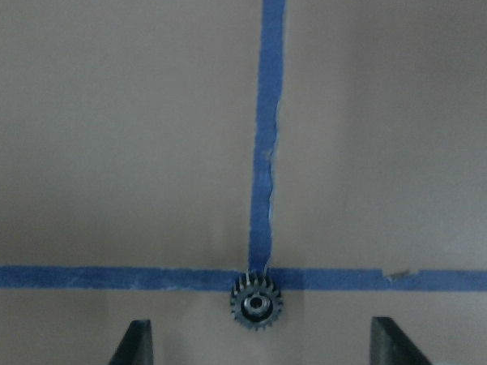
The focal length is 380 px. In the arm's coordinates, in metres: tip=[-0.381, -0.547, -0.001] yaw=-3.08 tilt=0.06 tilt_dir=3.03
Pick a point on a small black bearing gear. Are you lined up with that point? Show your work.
Small black bearing gear: at (257, 302)
Where the gripper would land: (259, 327)
Error right in the picture: about -0.001 m
Error up in the picture: about 0.010 m
Picture right, in the arm's axes = (cos(yaw), sin(yaw)) = (cos(-3.08), sin(-3.08)) = (-0.998, -0.062)
Picture up, in the arm's axes = (-sin(yaw), cos(yaw)) = (0.062, -0.998)
Move = error right * picture right + error up * picture up = -0.001 * (-0.998, -0.062) + 0.010 * (0.062, -0.998) = (0.002, -0.010) m
Target = tip + move = (-0.381, -0.547) + (0.002, -0.010) = (-0.379, -0.557) m
Length of the move = sqrt(0.002^2 + (-0.010)^2) = 0.010 m
Lined up (within 0.02 m)? 0.010 < 0.02, so yes
